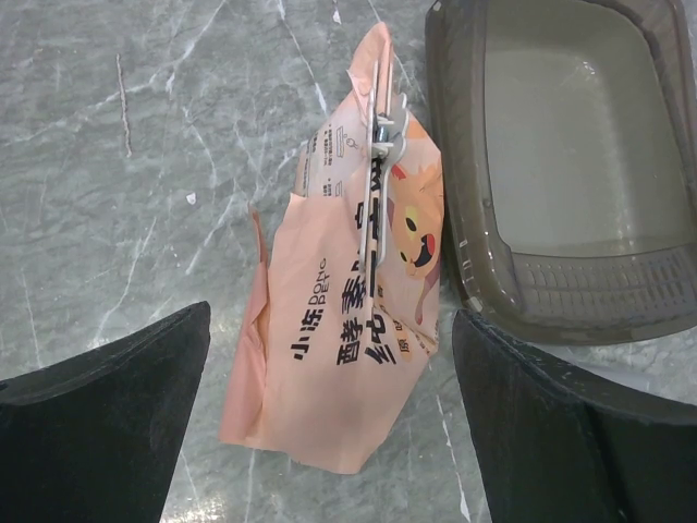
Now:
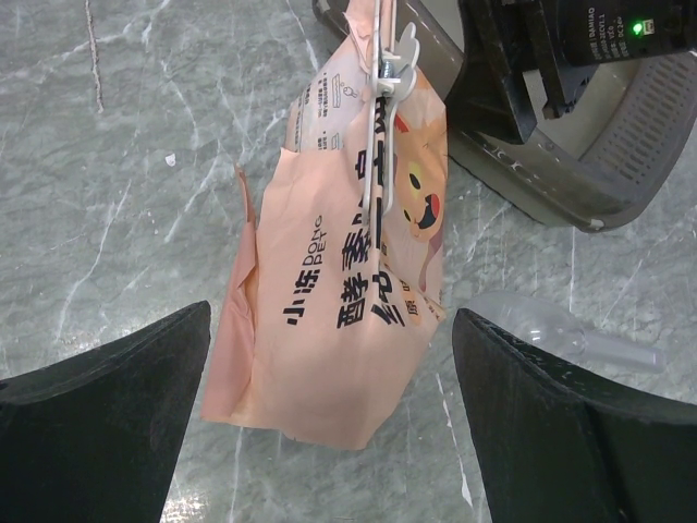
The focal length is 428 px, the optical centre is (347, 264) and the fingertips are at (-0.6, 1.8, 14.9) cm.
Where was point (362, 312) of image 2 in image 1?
[357, 354]
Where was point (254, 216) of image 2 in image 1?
[266, 254]
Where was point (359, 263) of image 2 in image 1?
[356, 308]
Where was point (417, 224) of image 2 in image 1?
[413, 264]
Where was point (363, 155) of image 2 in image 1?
[361, 207]
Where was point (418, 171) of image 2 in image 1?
[415, 214]
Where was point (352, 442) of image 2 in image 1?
[348, 467]
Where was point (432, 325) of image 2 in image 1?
[423, 360]
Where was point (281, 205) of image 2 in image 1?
[290, 246]
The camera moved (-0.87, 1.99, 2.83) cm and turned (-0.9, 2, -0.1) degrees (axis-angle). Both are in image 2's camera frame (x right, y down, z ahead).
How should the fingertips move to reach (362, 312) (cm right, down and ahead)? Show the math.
Same point in image 1: (357, 354)
Lens distortion: small
Corrected for the turn = (357, 354) rotated by (0.9, -2, 0.1) degrees = (342, 347)
Shift in y = 347 - 312 = 35 px
Pixels from centre = 347 - 264 = 83 px
Depth = (focal length · move down - pixels from centre · move ahead) / shift = (428 · 1.99 - 83 · 2.83) / 35 = (851.72 - 234.89) / 35 = 616.83 / 35 = 17.6 cm
Right of the camera = (x - centre x) · depth / focal length = (362 - 347) · 17.6 / 428 = 0.6 cm
Down from the camera = (y - centre y) · depth / focal length = (312 - 264) · 17.6 / 428 = 2.0 cm
From the fingertips = (right, down, depth) - fingertips = (0.6, 2.0, 17.6) - (-0.6, 1.8, 14.9) = (1.2, 0.2, 2.7) cm
Between the fingers? no
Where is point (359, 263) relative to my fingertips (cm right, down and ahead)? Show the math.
Same point in image 1: (356, 308)
Lens distortion: small
Corrected for the turn = (356, 308) rotated by (0.9, -2, 0.1) degrees = (341, 301)
Shift in y = 301 - 263 = 38 px
Pixels from centre = 301 - 264 = 37 px
Depth = (focal length · move down - pixels from centre · move ahead) / shift = (428 · 1.99 - 37 · 2.83) / 38 = (851.72 - 104.71) / 38 = 747.01 / 38 = 19.7 cm
Right of the camera = (x - centre x) · depth / focal length = (359 - 347) · 19.7 / 428 = 0.6 cm
Down from the camera = (y - centre y) · depth / focal length = (263 - 264) · 19.7 / 428 = 0.0 cm
From the fingertips = (right, down, depth) - fingertips = (0.6, 0.0, 19.7) - (-0.6, 1.8, 14.9) = (1.2, -1.8, 4.8) cm
Between the fingers? no
